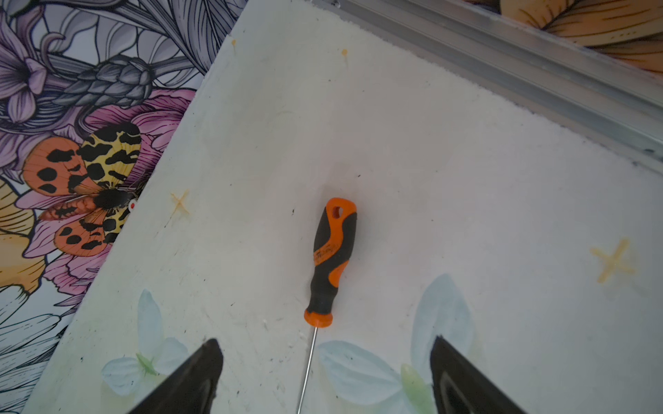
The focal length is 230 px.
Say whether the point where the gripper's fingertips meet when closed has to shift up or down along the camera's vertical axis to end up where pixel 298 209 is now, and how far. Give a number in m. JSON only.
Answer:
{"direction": "up", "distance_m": 0.056}

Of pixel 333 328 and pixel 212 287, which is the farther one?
pixel 212 287

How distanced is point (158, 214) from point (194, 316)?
0.328 feet

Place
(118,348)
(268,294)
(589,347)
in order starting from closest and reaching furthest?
(589,347), (268,294), (118,348)

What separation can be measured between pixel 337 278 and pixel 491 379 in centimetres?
10.2

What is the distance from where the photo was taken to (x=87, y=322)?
25.3 cm

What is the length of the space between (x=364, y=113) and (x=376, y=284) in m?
0.114

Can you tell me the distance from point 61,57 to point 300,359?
0.264 meters

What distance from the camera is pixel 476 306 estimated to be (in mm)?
138

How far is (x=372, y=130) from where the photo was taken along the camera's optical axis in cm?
16.6

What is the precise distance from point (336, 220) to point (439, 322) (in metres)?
0.086

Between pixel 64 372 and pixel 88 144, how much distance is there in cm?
24.8

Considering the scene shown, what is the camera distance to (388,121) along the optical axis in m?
0.163

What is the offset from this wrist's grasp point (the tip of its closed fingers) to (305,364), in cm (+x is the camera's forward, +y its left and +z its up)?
(7.5, 1.3, -5.0)

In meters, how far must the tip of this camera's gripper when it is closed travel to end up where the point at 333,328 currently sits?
0.074

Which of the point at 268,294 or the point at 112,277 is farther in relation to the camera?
the point at 112,277

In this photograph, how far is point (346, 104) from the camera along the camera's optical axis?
0.174 metres

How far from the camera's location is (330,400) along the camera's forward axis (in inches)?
6.35

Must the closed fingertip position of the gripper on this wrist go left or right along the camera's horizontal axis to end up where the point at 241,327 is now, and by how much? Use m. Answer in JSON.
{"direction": "left", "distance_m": 0.067}

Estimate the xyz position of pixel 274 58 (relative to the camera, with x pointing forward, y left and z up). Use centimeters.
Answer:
(19.9, 4.3, 12.7)

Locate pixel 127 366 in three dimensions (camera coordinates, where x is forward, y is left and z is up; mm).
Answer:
(228, 196, -138)

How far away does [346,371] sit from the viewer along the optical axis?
15.9 cm

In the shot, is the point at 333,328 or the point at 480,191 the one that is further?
the point at 333,328

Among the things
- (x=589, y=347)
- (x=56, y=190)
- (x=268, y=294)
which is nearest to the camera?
(x=589, y=347)

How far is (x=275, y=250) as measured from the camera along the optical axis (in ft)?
0.604

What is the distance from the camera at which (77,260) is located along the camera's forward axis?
0.253 meters

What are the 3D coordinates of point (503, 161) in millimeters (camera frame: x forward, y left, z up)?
(139, -107, 31)
